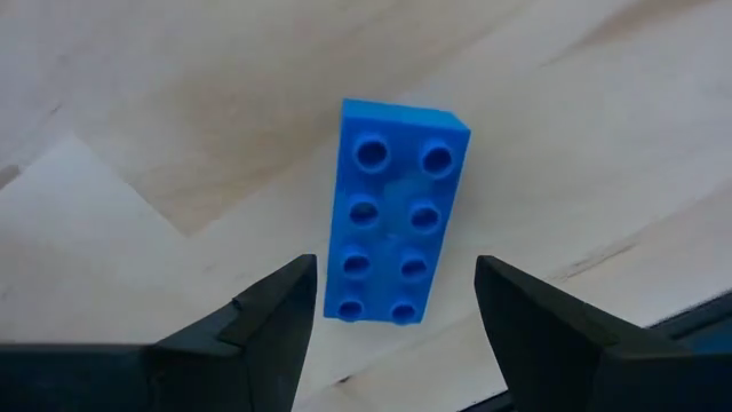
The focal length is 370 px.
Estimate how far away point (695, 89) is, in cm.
11.0
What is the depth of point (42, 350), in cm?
3.5
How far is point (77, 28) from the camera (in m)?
0.09
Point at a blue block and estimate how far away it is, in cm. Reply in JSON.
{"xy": [395, 212], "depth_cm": 9.8}
